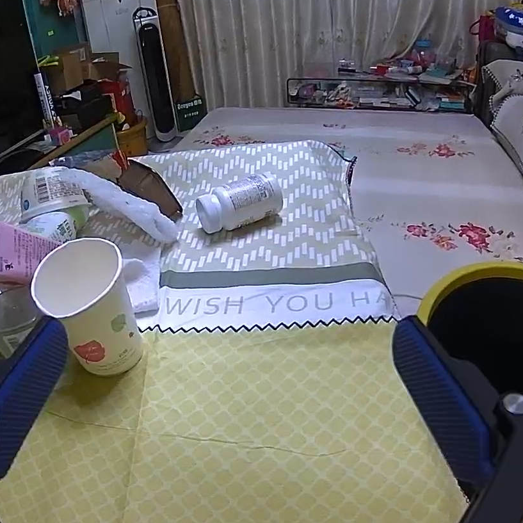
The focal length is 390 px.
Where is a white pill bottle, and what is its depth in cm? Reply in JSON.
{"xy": [239, 201], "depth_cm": 39.3}
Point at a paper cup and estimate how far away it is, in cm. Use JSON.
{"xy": [89, 303], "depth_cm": 21.8}
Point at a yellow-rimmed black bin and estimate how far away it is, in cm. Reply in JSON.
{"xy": [520, 341], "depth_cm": 36.4}
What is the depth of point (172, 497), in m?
0.185
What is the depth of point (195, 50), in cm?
288.1
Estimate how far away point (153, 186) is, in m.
0.414
